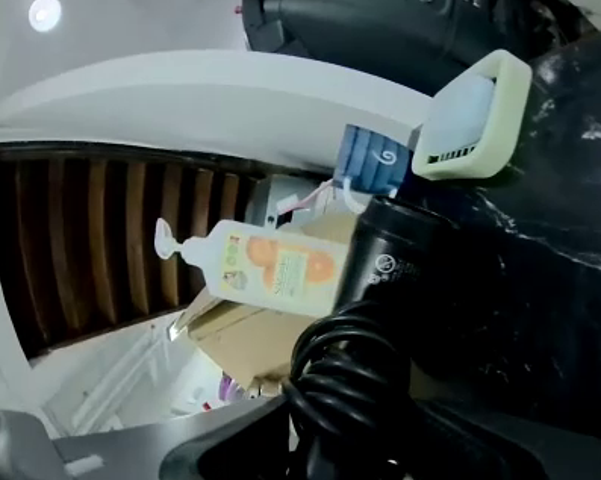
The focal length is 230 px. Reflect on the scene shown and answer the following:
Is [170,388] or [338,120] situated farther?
[170,388]

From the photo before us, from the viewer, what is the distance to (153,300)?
1.798 metres

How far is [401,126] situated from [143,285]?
6.504ft

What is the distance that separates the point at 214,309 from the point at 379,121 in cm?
56.5

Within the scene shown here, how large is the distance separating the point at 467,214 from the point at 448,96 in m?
0.109

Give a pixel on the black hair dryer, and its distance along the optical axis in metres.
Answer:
(391,268), 0.115 metres

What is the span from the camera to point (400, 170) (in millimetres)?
237

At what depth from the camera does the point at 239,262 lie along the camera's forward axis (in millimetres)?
272

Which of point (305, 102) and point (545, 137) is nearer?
point (545, 137)

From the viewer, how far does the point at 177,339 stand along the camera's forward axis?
109.73 inches

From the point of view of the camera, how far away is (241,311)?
36.1cm

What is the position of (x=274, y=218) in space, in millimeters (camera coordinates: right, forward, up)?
(-152, 1382, 125)

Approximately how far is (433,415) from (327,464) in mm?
42

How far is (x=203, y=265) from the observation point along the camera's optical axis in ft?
0.964

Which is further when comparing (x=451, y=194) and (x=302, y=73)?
(x=302, y=73)

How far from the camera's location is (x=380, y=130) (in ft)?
1.960

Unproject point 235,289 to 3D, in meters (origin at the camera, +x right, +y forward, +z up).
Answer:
(-0.080, 0.275, -0.059)

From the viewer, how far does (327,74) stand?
503mm
